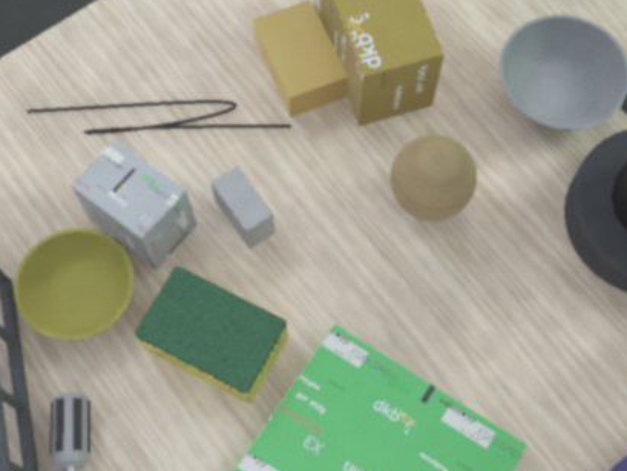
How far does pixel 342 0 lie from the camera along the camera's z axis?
0.709 metres

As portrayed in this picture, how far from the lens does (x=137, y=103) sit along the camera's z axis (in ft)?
2.482

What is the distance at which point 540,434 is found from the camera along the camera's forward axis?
0.651 metres

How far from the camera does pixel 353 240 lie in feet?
2.335

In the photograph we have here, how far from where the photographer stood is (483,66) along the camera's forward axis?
77.4 centimetres

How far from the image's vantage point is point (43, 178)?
2.405 ft

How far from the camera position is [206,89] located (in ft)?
2.510

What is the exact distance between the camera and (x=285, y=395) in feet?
2.125
